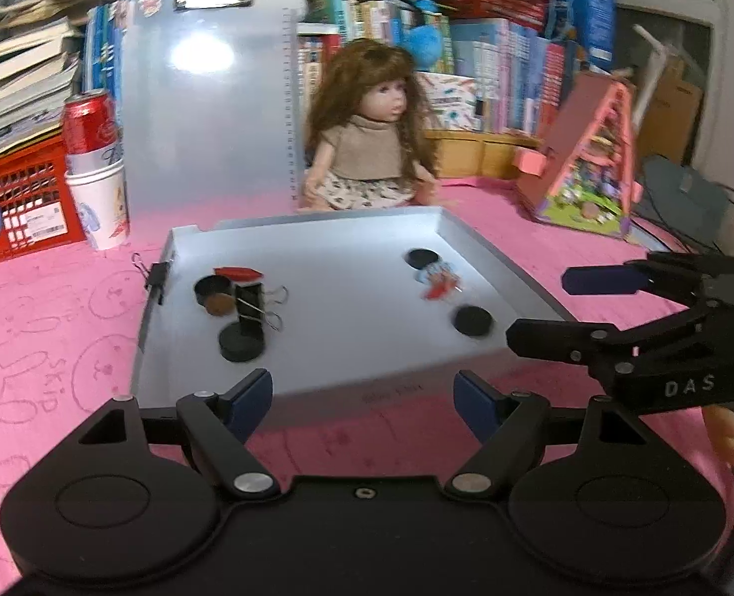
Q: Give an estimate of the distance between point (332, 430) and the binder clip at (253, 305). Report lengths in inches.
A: It comes to 4.2 inches.
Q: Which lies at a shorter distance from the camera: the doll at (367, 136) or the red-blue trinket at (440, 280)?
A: The red-blue trinket is nearer.
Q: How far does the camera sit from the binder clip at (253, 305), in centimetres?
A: That's 25.7 centimetres.
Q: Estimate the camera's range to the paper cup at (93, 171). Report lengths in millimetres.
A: 301 millimetres.
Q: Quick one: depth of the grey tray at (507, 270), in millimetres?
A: About 323 millimetres.
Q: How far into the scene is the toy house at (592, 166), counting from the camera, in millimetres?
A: Looks like 455 millimetres.
